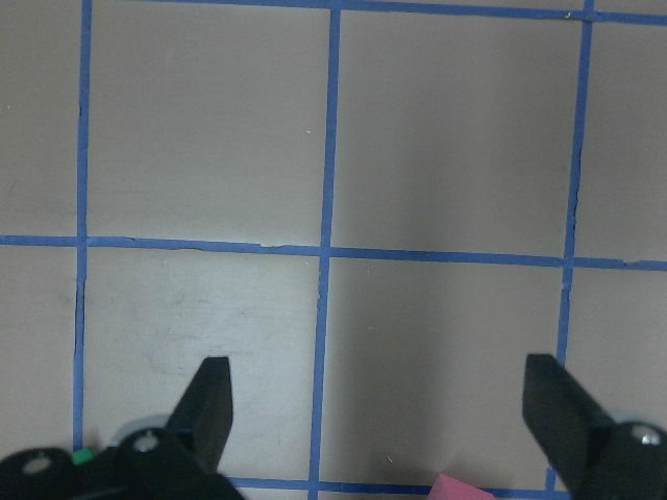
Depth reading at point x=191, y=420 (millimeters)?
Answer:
109 millimeters.
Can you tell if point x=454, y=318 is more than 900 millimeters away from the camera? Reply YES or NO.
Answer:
NO.
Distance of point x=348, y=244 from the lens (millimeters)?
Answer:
480 millimeters.
